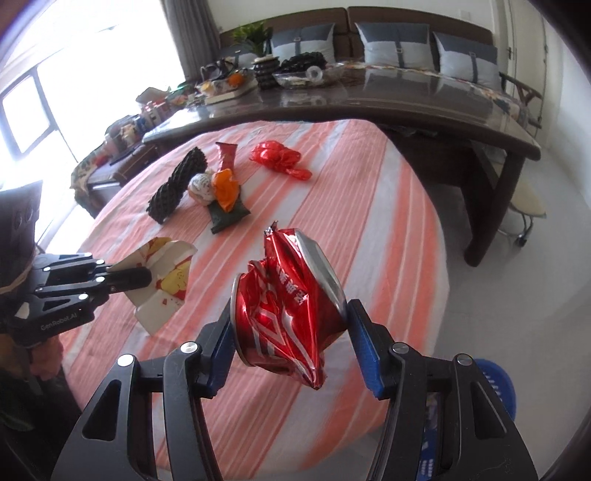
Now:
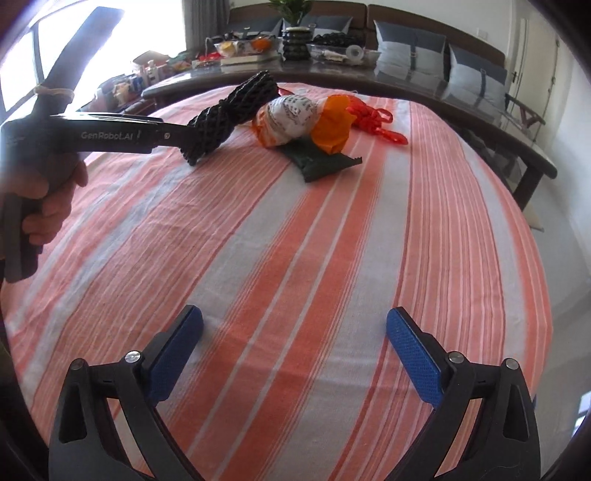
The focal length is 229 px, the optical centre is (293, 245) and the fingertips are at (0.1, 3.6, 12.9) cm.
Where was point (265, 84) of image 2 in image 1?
[189, 164]
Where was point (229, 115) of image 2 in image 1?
[175, 189]
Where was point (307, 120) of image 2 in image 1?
[208, 192]
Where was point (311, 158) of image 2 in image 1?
[218, 216]
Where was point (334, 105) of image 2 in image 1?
[219, 181]
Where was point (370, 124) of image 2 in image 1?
[282, 166]
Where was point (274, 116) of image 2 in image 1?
[192, 191]
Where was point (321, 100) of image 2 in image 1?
[213, 176]
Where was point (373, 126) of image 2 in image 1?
[284, 168]
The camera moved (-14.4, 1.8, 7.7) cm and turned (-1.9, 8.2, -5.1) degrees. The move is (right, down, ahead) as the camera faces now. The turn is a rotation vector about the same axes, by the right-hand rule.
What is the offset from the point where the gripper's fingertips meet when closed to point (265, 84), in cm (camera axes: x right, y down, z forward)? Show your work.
In image 1: (189, 164)
Lens distortion: too large to triangulate
Estimated depth ~ 17.7 cm
Right of the camera ~ -2.7 cm
Down from the camera ~ -15.2 cm
From the fingertips = (right, down, depth) - fingertips = (-2.7, -15.2, 17.7) - (0.1, 3.6, 12.9) = (-2.8, -18.8, 4.8) cm
Between the fingers? no
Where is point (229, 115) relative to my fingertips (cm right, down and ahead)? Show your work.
In image 1: (175, 189)
Lens distortion: too large to triangulate
Estimated depth ~ 19.2 cm
Right of the camera ~ -6.2 cm
Down from the camera ~ -12.6 cm
From the fingertips = (right, down, depth) - fingertips = (-6.2, -12.6, 19.2) - (0.1, 3.6, 12.9) = (-6.3, -16.2, 6.3) cm
Between the fingers? no
